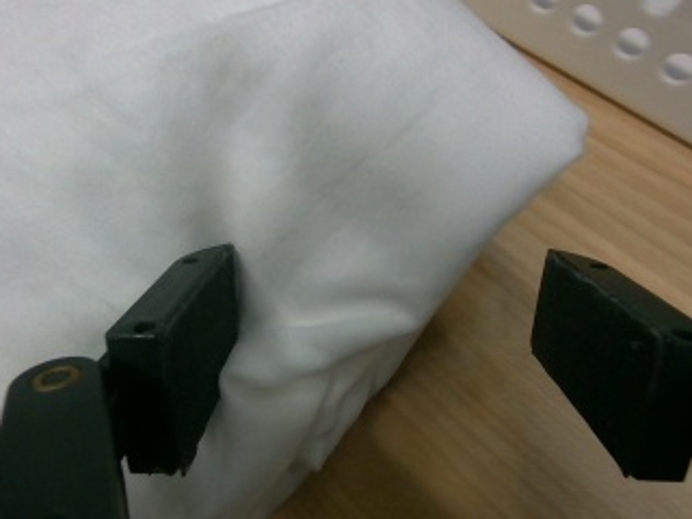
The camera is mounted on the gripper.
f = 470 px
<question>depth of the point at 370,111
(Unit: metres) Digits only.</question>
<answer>0.109</answer>
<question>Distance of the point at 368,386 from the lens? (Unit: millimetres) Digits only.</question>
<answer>106</answer>
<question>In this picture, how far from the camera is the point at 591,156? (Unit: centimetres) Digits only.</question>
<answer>14.8</answer>
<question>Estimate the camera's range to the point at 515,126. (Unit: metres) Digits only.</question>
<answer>0.087</answer>
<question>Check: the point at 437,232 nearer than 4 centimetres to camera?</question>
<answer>No.</answer>
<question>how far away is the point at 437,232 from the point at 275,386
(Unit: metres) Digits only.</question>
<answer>0.042</answer>
